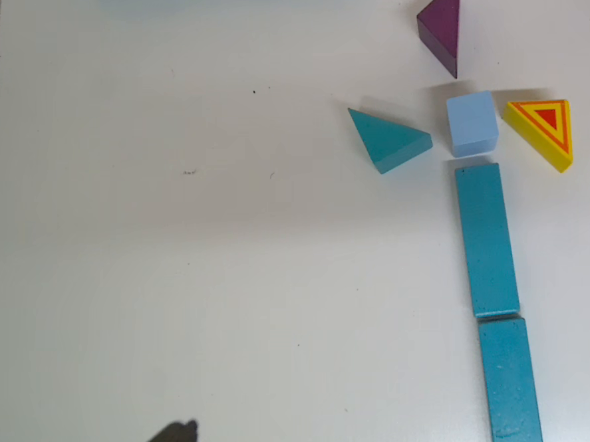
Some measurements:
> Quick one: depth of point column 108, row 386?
Its depth is about 0.356 m.
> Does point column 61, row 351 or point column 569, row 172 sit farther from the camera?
I'd go with point column 61, row 351.
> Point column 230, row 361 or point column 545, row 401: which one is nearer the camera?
Point column 545, row 401, by the look of it.
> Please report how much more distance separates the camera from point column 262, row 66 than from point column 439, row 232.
Roughly 0.062 m.
